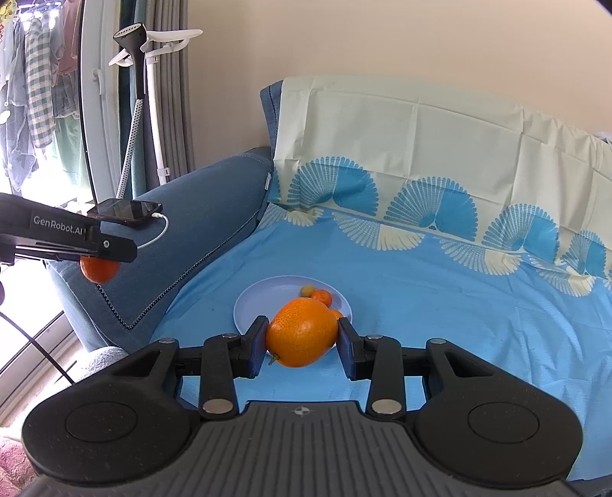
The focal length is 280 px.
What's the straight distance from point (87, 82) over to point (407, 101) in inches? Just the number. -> 45.6
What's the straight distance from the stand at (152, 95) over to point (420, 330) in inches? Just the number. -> 38.5
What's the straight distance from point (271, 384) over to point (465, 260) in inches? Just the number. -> 21.8
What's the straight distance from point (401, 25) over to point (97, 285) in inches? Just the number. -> 38.9
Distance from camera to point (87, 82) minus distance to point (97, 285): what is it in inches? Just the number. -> 15.4
